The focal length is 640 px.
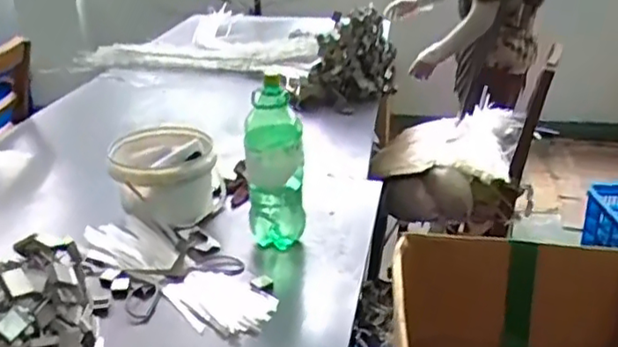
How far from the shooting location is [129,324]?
103.6 cm

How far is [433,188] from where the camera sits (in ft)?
6.222

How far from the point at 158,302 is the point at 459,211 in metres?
1.103

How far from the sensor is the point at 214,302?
104.8cm

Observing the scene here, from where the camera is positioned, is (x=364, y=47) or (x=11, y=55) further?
(x=364, y=47)

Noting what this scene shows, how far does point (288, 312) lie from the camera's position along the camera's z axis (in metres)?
1.051

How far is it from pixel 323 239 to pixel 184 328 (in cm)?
36.3

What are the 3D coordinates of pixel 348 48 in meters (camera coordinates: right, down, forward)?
(0.151, -0.479, 2.476)

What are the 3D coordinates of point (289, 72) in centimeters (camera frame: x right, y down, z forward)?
(-7.5, -38.4, 245.4)

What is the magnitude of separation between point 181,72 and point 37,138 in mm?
890

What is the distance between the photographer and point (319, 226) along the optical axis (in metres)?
1.317

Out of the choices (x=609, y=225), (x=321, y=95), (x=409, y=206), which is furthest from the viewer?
(x=609, y=225)

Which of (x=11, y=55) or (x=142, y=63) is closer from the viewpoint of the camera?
(x=11, y=55)

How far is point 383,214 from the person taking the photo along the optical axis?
1924 millimetres

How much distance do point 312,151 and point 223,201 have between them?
0.974 feet

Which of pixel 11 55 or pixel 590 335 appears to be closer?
pixel 590 335

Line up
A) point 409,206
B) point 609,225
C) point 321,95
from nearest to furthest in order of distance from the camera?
point 409,206 < point 321,95 < point 609,225

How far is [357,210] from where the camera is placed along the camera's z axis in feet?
4.452

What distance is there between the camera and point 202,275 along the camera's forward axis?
1.123 meters

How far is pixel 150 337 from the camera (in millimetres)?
1009

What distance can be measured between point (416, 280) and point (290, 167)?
0.325m

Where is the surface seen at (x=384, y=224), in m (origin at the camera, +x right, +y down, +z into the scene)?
(0.231, 0.155, 1.973)

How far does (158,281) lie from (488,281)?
60.2 centimetres
